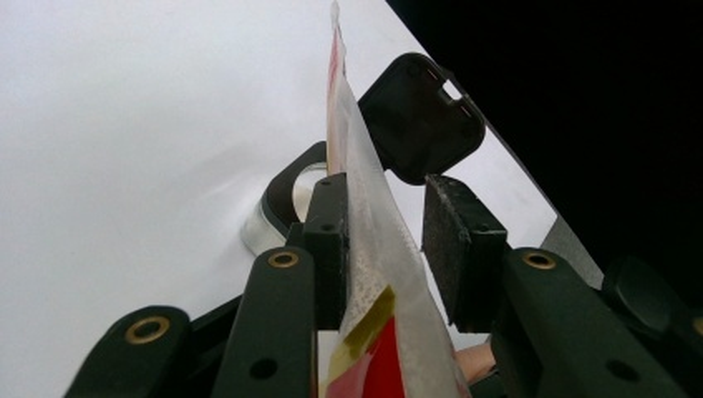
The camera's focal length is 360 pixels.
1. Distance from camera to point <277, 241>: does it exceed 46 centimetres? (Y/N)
N
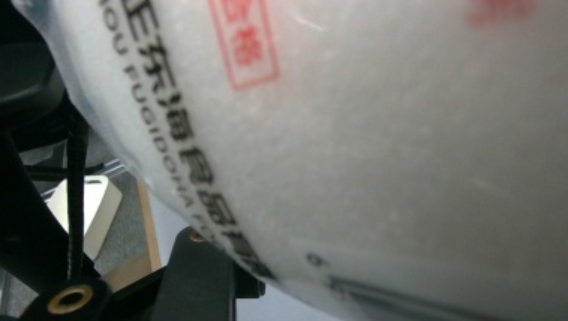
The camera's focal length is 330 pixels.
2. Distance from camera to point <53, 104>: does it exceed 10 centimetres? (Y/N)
Y
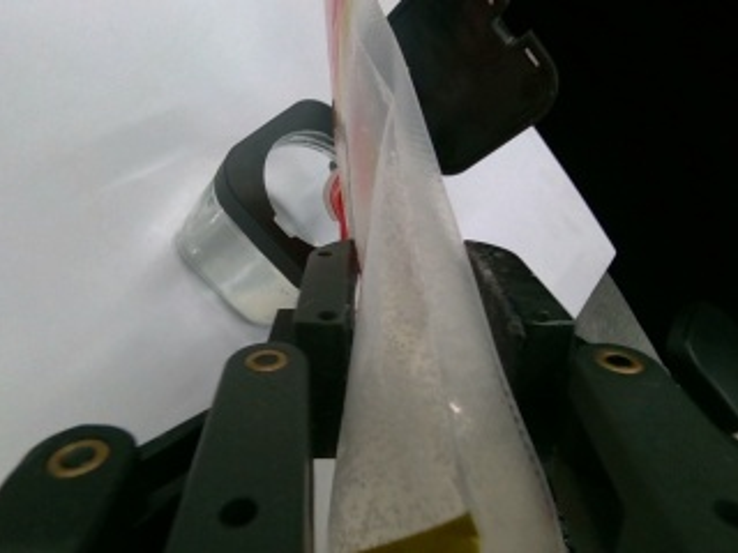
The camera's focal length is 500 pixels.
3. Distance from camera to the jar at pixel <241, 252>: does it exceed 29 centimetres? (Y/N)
N
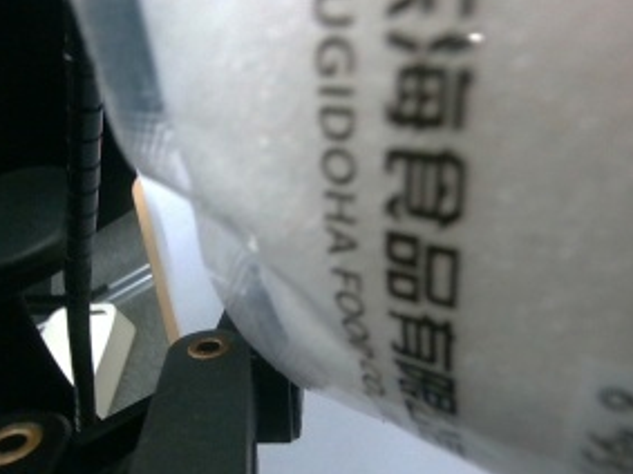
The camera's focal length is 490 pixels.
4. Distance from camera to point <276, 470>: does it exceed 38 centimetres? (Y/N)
N
